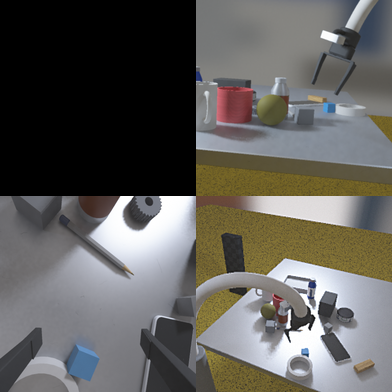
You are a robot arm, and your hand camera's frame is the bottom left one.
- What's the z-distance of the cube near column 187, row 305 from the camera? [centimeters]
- It's 24.4 cm away.
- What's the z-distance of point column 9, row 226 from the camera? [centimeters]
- It's 20.0 cm away.
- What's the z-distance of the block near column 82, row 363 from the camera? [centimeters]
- It's 18.7 cm away.
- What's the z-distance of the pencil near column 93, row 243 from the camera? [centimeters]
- It's 22.0 cm away.
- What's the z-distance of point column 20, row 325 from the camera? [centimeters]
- It's 19.7 cm away.
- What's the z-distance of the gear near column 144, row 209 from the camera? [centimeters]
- It's 23.4 cm away.
